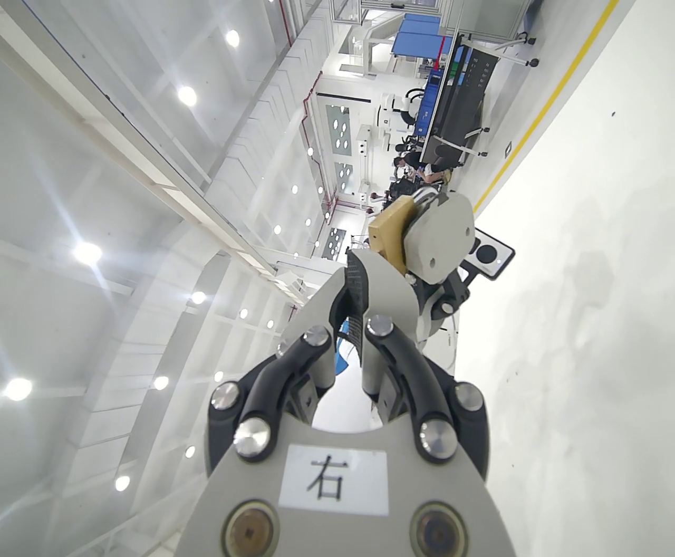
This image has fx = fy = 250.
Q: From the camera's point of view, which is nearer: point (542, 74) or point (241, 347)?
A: point (542, 74)
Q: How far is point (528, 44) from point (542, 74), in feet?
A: 2.0 feet
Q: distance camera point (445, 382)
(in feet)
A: 0.3 feet
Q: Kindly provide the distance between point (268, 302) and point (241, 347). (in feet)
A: 4.3 feet
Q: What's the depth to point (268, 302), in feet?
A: 22.3 feet
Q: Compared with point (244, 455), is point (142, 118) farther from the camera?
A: yep
